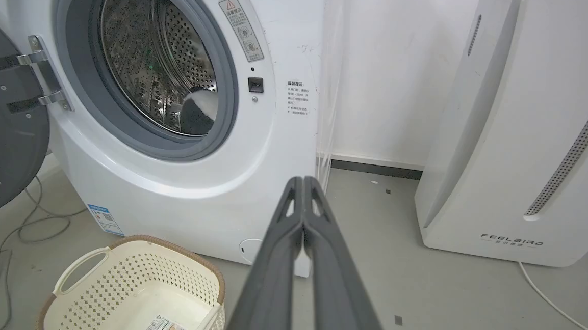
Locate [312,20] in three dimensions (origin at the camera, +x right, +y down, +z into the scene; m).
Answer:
(0.022, -0.170, 0.295)

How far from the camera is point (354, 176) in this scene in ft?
3.222

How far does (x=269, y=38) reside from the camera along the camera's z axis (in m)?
0.318

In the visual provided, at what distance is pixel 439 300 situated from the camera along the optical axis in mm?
576

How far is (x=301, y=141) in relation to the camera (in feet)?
1.278

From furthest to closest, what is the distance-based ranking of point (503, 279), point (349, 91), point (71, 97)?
point (349, 91), point (503, 279), point (71, 97)

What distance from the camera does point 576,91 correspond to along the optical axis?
382 millimetres

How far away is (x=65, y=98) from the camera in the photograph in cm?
48.5

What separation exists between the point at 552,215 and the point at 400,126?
1.519 feet

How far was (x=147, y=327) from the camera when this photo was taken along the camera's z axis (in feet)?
1.728

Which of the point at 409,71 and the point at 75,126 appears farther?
the point at 409,71

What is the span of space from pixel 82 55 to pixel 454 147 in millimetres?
778

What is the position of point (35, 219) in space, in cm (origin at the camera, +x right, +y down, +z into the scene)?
(-85.9, 18.2, 80.1)

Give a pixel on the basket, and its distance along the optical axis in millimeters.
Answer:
(131, 299), 573 millimeters

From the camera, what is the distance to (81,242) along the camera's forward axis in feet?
2.391

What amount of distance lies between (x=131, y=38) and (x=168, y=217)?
408 mm

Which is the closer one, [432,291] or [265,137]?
[265,137]

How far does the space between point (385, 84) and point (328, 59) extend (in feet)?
1.612
